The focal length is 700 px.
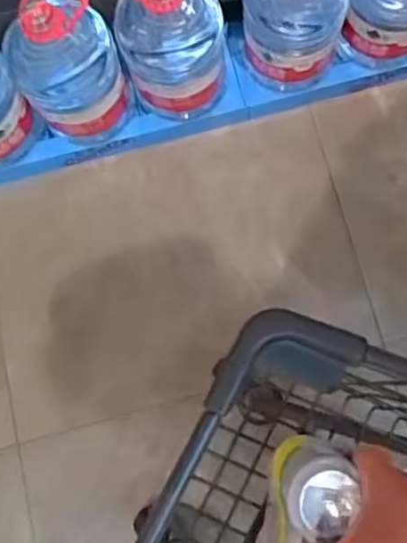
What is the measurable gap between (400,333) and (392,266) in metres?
0.107

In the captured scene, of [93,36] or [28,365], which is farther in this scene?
[28,365]

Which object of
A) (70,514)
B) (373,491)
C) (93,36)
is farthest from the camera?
(70,514)

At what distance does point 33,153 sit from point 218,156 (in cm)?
30.2

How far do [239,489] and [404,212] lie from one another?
62.4cm

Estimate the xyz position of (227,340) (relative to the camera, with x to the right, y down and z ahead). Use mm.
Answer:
(39, 106, 1106)

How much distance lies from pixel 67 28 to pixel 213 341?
1.680 feet

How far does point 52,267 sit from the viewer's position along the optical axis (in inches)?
43.94

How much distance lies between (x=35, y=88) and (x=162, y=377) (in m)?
0.475

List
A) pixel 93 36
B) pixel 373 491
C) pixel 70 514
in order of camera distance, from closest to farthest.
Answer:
pixel 373 491
pixel 93 36
pixel 70 514

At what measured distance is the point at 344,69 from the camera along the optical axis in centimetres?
110.8

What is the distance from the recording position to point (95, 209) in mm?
1138

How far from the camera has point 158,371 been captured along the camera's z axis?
1116mm

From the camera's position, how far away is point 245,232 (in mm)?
1136

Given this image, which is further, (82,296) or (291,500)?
(82,296)

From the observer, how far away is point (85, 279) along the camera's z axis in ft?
3.681

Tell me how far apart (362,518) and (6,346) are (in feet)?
2.381

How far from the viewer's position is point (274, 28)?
1.003 m

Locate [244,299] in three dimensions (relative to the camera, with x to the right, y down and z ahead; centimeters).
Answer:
(6.6, 4.2, 110.9)

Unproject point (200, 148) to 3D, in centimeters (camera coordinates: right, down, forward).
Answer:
(-0.4, -20.8, 116.7)

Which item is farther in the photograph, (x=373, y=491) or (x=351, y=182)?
(x=351, y=182)

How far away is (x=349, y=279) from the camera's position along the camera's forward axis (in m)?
1.090

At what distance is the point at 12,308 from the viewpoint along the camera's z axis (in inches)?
43.45
